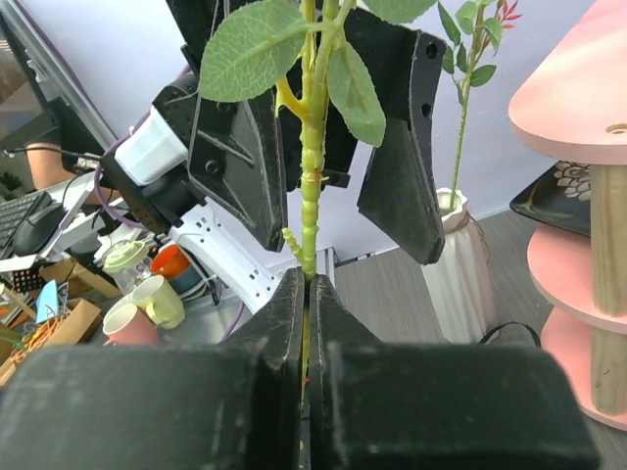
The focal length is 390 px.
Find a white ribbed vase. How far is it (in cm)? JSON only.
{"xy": [458, 279], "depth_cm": 47.4}
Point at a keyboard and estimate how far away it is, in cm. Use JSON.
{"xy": [14, 211], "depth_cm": 65.7}
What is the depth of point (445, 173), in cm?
78.9
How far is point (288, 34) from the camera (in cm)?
10.0
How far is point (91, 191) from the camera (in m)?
0.65
